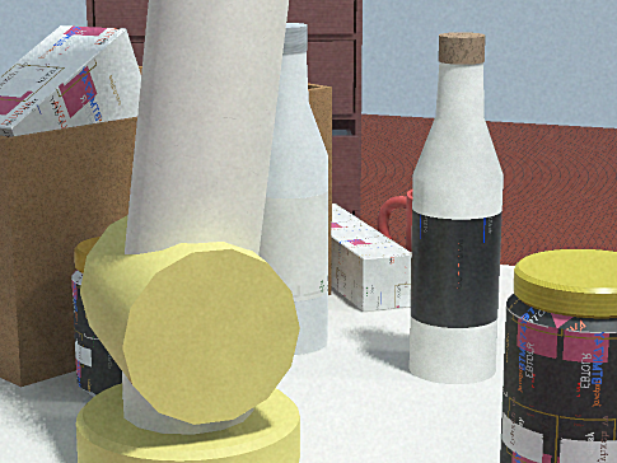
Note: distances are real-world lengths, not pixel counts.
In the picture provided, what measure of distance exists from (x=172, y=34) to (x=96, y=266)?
0.491 feet

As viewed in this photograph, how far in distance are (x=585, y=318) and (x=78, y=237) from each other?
1.352ft

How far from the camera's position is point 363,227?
1202 mm

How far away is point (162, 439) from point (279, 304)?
3.94 inches

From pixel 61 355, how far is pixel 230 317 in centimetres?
25.3

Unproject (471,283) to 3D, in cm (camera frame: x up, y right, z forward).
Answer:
(-3.4, 10.8, 94.8)

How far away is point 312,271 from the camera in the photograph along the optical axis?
1013mm

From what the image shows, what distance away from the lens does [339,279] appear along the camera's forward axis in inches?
45.85

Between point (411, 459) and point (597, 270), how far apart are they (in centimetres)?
19.9

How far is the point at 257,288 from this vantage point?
76.7 centimetres

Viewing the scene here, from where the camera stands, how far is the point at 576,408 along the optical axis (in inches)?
27.04

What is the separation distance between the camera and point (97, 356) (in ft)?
3.033

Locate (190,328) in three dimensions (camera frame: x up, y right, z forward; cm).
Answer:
(-5.2, -6.3, 75.8)

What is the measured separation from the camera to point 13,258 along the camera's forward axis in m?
0.937

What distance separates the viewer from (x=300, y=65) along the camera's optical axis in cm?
98.9

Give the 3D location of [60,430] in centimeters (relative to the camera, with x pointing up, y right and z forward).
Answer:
(-12.4, -15.5, 88.7)

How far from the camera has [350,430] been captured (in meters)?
0.887
